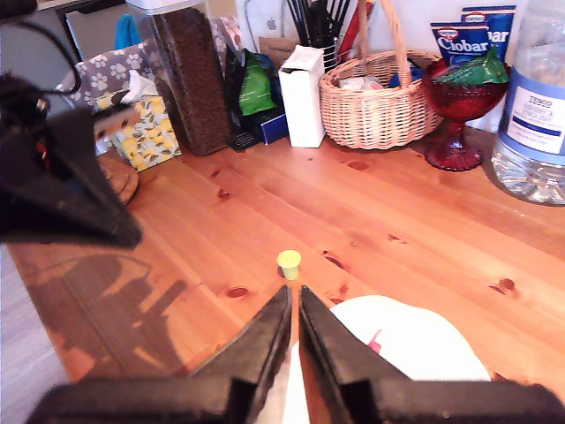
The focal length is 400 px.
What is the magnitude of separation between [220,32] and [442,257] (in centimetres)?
57.9

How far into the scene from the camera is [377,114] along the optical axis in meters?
0.649

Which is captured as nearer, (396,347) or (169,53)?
(396,347)

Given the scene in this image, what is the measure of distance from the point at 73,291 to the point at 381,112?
52.8 centimetres

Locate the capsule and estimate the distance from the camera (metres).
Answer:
(289, 262), 0.504 metres

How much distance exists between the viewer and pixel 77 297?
54.6 centimetres

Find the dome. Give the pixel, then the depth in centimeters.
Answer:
[415, 340], 40.8 centimeters

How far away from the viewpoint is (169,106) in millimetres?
776

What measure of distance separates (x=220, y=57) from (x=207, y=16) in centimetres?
9.9

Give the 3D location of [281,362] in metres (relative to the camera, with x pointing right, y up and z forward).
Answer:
(-0.002, -0.038, 0.101)

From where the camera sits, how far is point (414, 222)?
57.2 centimetres

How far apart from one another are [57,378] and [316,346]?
1.558 feet

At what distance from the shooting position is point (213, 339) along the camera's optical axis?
465mm

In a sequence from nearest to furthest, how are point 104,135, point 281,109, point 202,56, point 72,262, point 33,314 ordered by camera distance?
point 104,135 → point 33,314 → point 72,262 → point 202,56 → point 281,109

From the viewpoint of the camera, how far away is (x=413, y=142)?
2.404 ft

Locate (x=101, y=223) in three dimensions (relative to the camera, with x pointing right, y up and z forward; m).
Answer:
(-0.100, -0.006, 0.215)

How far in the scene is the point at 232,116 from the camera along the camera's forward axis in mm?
814

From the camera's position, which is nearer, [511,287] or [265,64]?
[511,287]

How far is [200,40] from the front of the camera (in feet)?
2.212
